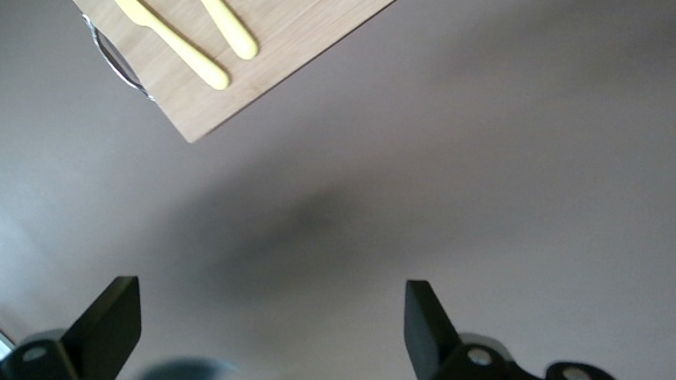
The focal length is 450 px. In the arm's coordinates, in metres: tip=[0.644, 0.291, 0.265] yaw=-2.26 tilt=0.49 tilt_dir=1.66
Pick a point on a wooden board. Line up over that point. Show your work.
Wooden board: at (296, 11)
Going straight down, the gripper lands at: (398, 65)
Gap right in the image ≈ -0.090 m
Gap up in the image ≈ 0.043 m
Image right, in the arm's axes = (cos(yaw), sin(yaw)) = (cos(-2.26), sin(-2.26)) = (-0.636, -0.772)
Image up, in the arm's axes = (-sin(yaw), cos(yaw)) = (0.772, -0.636)
Move = gap right × image right + gap up × image up = -0.090 × (-0.636, -0.772) + 0.043 × (0.772, -0.636) = (0.090, 0.042) m
Goal = tip + move = (0.644, 0.291) + (0.090, 0.042) = (0.734, 0.333) m
Length of the move = √(0.090² + 0.042²) = 0.099 m
Already lined up (within 0.02 m)? 0.099 ≥ 0.02, so no
